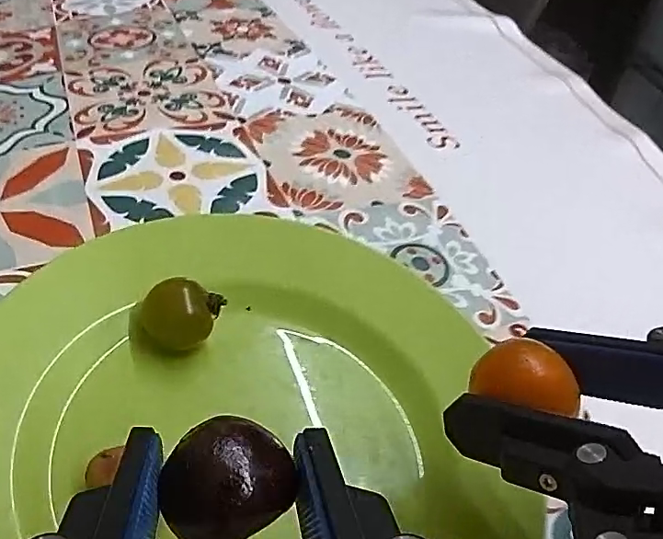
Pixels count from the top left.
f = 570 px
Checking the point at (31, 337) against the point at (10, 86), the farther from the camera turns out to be the point at (10, 86).
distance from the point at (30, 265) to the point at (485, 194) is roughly 26.0cm
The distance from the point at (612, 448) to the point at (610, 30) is 159.4cm.
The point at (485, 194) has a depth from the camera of 34.1cm.
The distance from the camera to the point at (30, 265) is 22.9cm.
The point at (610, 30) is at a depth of 134.1cm.
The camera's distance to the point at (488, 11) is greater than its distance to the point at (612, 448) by 50.4cm.
